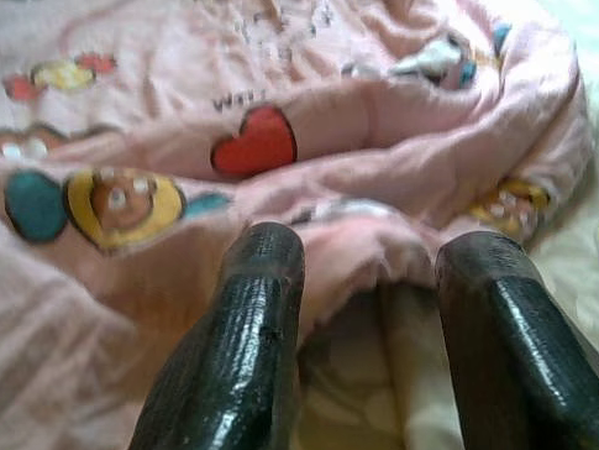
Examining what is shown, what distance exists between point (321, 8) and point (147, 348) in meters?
0.552

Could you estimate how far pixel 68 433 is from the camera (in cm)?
25.1

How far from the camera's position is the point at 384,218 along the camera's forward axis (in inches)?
11.42

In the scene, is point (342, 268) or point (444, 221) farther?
point (444, 221)

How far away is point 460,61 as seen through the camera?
0.478m

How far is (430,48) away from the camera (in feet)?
1.577

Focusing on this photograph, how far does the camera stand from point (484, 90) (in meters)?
0.465

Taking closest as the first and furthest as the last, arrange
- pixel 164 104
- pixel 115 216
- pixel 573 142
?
1. pixel 115 216
2. pixel 573 142
3. pixel 164 104

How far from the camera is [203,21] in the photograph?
0.670 meters

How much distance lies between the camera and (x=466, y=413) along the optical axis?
8.6 cm

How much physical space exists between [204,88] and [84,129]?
0.125 m

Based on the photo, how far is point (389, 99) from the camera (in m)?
0.398

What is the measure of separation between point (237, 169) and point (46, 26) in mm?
403

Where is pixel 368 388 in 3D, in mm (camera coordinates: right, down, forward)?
(42, 98, 295)

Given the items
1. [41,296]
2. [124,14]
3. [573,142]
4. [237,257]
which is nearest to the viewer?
[237,257]

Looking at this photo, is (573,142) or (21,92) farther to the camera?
(21,92)

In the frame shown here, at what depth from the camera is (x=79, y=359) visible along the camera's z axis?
0.265 m

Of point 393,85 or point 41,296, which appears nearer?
point 41,296

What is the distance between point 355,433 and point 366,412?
0.045ft

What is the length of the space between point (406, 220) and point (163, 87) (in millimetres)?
330

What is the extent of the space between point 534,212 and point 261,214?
0.744 ft

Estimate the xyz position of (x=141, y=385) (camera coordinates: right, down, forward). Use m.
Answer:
(-0.085, 0.087, 0.275)

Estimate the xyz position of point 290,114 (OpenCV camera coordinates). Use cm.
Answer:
(-0.6, -8.5, 38.8)
